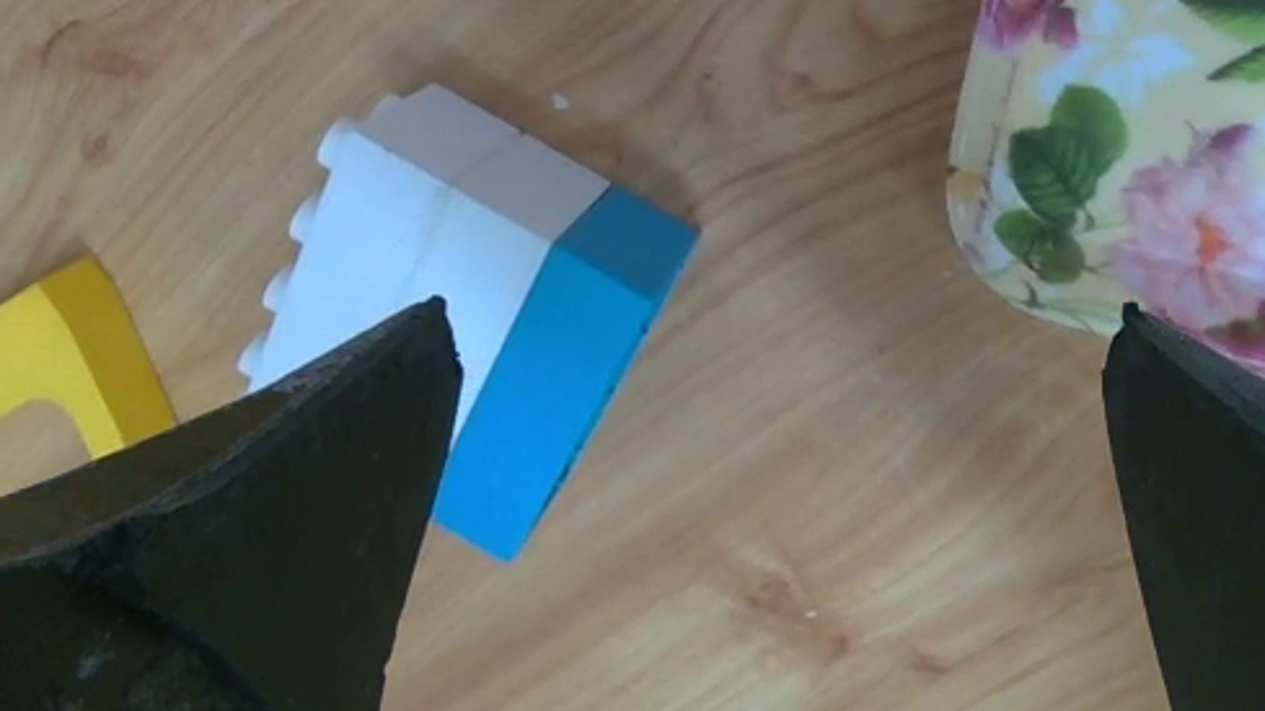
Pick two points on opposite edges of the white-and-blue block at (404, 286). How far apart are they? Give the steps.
Physical span: about 6.2 cm
Edges: (292, 224), (609, 400)
Span in the image = sqrt((609 - 292)^2 + (400 - 224)^2) = 363 px
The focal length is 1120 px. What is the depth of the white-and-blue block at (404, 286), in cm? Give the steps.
Depth = focal length * physical span / span in the image = 1120 * 6.2 / 363 = 19.1 cm
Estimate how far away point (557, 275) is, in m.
0.183
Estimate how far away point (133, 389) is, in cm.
23.9
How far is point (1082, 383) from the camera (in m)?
0.208
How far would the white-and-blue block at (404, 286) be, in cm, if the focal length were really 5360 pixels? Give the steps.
Depth = focal length * physical span / span in the image = 5360 * 6.2 / 363 = 91.5 cm
